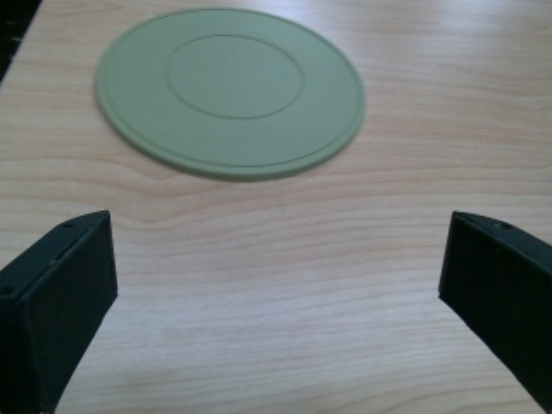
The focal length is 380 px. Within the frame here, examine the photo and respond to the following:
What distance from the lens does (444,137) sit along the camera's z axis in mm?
225

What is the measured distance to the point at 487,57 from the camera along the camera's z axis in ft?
0.949

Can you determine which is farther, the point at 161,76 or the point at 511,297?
the point at 161,76

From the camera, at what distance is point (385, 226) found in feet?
0.590

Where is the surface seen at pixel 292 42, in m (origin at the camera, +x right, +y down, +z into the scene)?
(0.011, -0.111, 0.254)

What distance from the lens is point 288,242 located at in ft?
0.544

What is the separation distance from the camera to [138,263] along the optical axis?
14.8 cm

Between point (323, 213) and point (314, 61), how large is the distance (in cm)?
11.8

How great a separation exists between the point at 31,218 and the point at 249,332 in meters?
0.103

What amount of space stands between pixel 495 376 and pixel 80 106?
0.744ft

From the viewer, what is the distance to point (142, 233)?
0.510 ft

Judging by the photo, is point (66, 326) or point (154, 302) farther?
point (154, 302)

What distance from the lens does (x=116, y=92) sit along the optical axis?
0.648 feet

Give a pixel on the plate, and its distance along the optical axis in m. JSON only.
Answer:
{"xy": [228, 92], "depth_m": 0.212}

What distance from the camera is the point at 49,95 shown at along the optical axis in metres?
0.194

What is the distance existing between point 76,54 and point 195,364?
0.645ft

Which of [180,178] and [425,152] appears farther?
[425,152]

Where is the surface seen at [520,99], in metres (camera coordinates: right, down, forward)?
(0.162, -0.072, 0.262)
